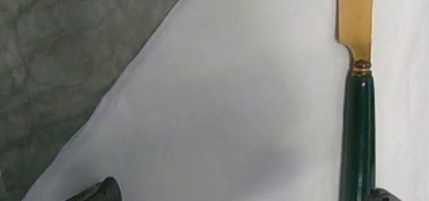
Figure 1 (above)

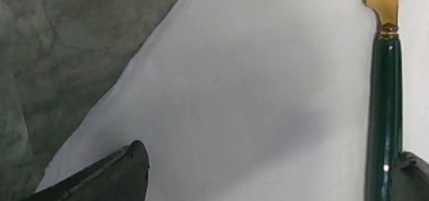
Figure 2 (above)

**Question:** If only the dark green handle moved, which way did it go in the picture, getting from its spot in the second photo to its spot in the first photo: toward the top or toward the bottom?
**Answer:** Toward the bottom.

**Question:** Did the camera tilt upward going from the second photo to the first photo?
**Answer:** Yes.

